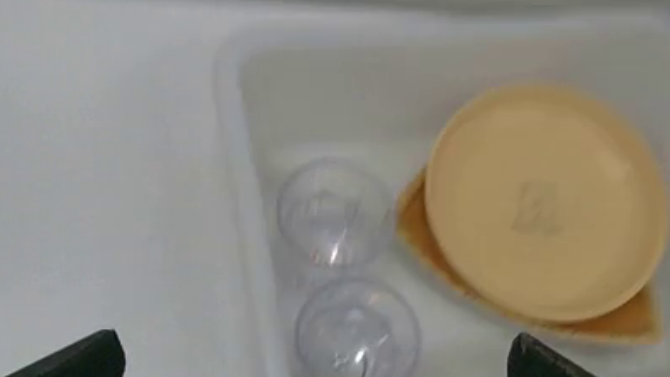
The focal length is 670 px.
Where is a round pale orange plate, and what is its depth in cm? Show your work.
Position in the image: (547, 201)
Opposite edges: (432, 146), (660, 260)
Size in pixels = sqrt((660 - 432)^2 + (260 - 146)^2) = 255 px
Physical size ≈ 20.1 cm
Distance = focal length * physical size / size in pixels = 670 * 20.1 / 255 = 52.8 cm
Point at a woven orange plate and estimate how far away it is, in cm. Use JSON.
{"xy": [638, 320], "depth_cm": 51.2}
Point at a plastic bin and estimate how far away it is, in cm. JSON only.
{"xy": [243, 179], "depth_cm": 41.7}
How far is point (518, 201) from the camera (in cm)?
55.7
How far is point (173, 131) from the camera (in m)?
0.56
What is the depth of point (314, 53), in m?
0.47
